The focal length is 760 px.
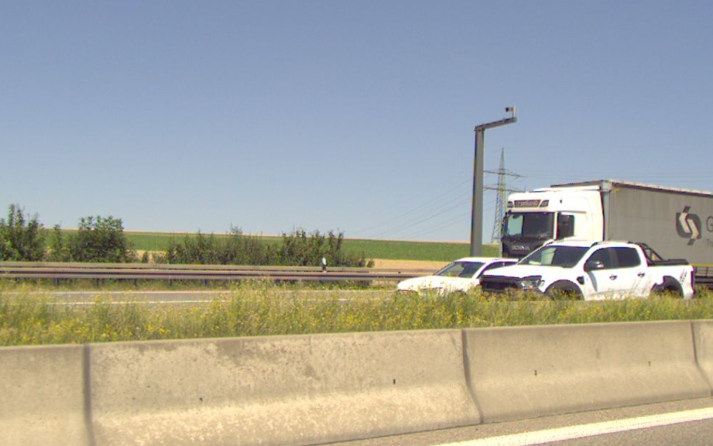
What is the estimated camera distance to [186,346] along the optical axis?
18.1ft

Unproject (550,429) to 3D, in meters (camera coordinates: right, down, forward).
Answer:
(1.64, 1.70, 6.64)

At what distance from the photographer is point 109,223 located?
1119 inches

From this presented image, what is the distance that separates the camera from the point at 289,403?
232 inches

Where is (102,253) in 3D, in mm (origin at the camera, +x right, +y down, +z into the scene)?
(-9499, 1086, 27667)

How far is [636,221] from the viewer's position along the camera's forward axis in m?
28.5

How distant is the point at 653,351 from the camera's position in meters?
8.70

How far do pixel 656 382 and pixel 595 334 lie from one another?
958 millimetres

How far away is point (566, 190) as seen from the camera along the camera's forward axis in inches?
1047

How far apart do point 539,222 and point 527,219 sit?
0.43 metres

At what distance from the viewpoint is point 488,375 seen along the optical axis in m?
7.20

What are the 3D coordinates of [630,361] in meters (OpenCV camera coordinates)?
(2.92, 1.44, 8.46)

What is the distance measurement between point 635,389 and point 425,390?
272cm

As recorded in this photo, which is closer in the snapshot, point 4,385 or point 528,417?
point 4,385

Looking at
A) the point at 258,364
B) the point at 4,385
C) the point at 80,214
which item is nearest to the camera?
the point at 4,385

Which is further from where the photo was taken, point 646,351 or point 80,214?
point 80,214

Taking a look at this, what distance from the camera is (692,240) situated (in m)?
30.4

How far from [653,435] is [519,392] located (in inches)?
47.7

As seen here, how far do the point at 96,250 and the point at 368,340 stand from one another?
23.3 metres

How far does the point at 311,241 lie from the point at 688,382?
83.8 feet

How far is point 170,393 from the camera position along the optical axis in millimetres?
5391

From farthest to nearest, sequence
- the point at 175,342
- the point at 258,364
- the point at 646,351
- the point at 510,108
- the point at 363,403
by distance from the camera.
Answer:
1. the point at 510,108
2. the point at 646,351
3. the point at 363,403
4. the point at 258,364
5. the point at 175,342

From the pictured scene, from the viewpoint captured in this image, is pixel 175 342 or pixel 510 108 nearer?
pixel 175 342
